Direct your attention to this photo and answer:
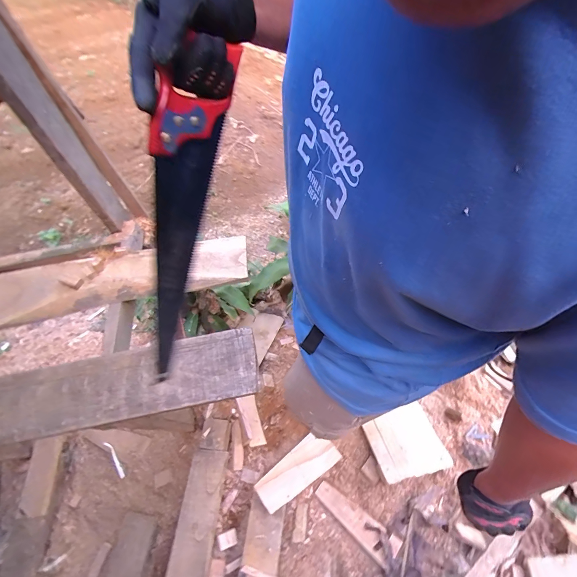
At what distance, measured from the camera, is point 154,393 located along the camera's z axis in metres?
0.684

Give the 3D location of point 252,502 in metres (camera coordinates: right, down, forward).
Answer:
(-0.123, 0.742, 1.058)

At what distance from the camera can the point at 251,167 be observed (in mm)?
2626

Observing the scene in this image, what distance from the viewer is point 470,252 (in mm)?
184

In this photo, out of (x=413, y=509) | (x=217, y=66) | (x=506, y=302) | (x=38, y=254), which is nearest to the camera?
(x=506, y=302)

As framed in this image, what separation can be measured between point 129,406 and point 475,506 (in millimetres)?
677

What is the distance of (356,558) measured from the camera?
1.019 m

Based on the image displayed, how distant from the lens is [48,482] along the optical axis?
1.176 metres

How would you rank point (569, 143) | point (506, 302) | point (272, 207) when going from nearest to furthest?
point (569, 143) < point (506, 302) < point (272, 207)

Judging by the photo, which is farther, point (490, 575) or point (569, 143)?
point (490, 575)

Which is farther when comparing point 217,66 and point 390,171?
point 217,66

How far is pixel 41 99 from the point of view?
580 millimetres

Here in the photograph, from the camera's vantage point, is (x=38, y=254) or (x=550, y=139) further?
(x=38, y=254)

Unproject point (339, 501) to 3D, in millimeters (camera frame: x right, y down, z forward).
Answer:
(180, 760, 1088)

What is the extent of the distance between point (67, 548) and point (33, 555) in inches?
4.06

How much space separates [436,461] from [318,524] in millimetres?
473

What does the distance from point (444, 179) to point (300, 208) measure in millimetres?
183

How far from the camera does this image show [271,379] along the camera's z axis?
1317mm

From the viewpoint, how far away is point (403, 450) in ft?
3.673

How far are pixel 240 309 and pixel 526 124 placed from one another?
129.3cm

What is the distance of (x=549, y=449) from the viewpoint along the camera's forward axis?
330 mm

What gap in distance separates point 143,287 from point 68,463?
942mm

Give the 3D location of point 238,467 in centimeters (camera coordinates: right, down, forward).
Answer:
(-18.5, 66.5, 113.3)
